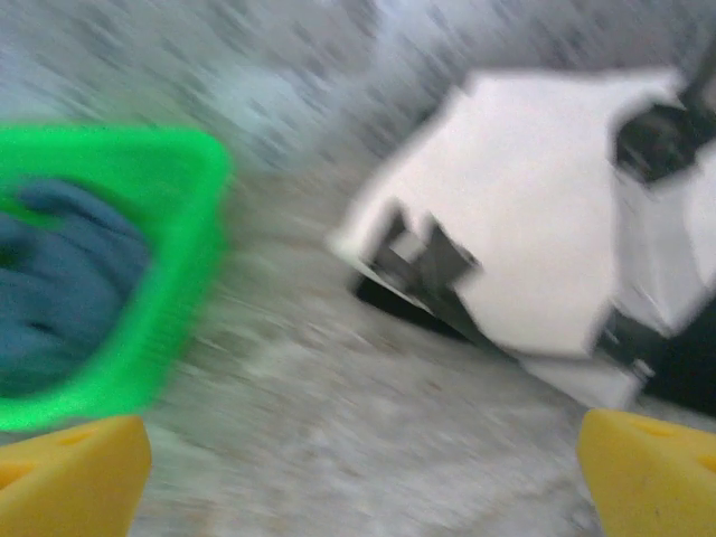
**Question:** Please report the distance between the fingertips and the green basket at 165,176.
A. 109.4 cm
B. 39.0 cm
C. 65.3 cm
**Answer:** B

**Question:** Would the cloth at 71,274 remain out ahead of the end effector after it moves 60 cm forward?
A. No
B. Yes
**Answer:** A

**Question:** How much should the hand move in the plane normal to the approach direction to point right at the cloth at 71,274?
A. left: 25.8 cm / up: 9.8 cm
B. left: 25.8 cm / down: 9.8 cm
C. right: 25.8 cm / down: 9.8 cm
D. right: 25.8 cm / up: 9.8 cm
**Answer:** B

